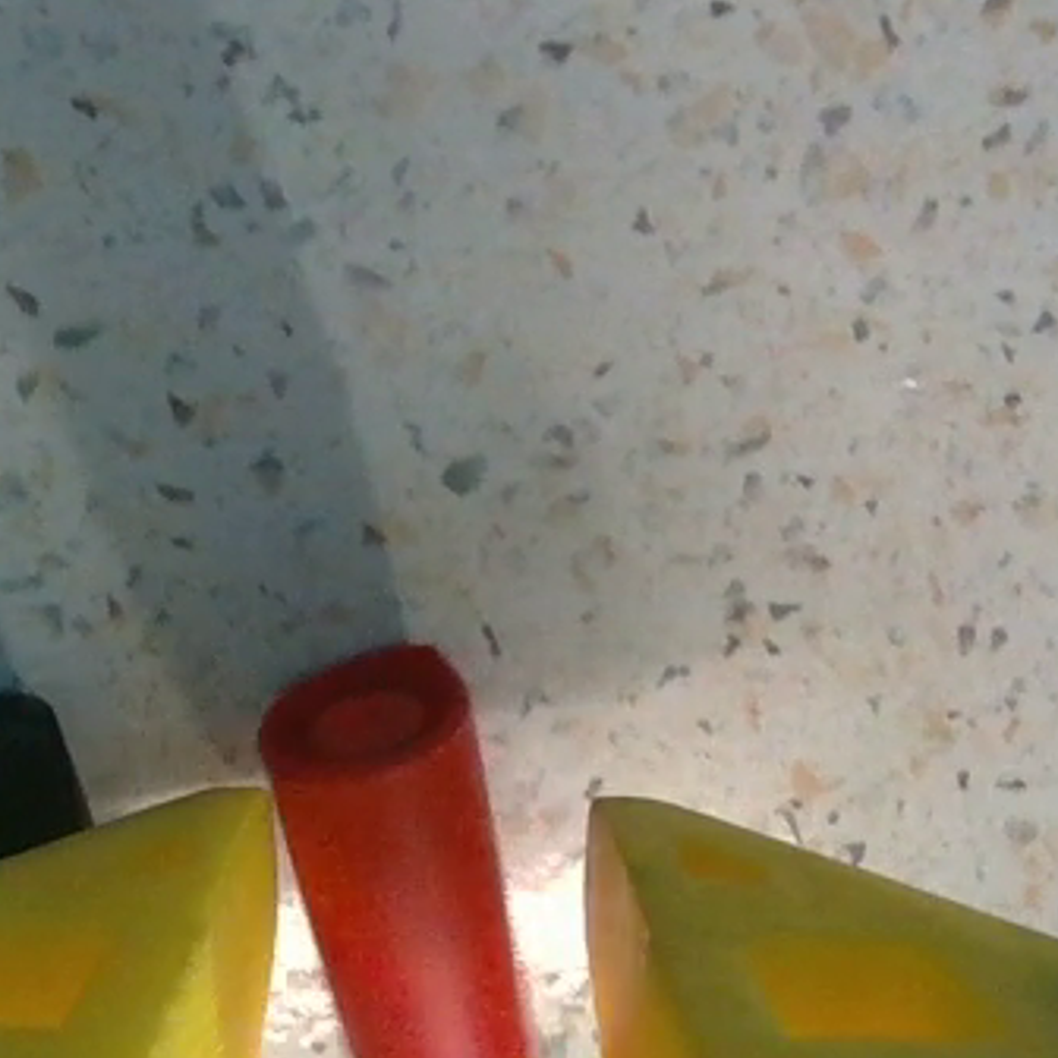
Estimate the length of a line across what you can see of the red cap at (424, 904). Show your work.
Actual size ≈ 1.5 cm
Opposite edges: (313, 935), (504, 883)
Size in the image = √((504 - 313)² + (935 - 883)²) = 198 px
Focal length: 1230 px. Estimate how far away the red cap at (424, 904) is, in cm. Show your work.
Depth = focal length × actual size / size in the image = 1230 × 1.5 / 198 = 9.3 cm
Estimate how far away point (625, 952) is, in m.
0.078
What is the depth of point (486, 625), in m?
0.102
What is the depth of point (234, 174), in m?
0.090
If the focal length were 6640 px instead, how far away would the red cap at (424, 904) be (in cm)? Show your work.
Depth = focal length × actual size / size in the image = 6640 × 1.5 / 198 = 50.3 cm
